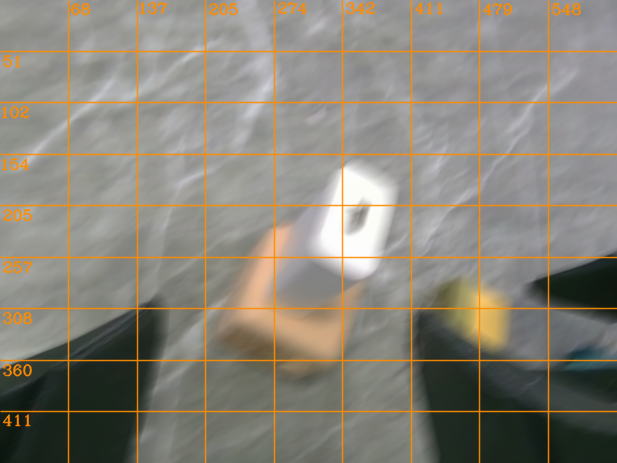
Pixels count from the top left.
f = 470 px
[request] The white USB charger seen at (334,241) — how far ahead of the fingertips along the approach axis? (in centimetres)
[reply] 3.4 cm
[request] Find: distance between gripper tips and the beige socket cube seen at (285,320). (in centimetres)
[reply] 7.0 cm
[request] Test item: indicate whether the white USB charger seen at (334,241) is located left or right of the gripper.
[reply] right
